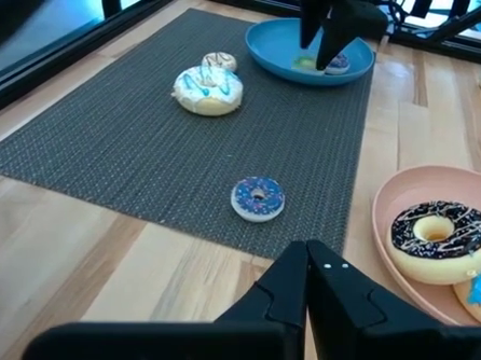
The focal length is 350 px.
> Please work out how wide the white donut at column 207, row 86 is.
82 mm
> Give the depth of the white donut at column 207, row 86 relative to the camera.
420 mm
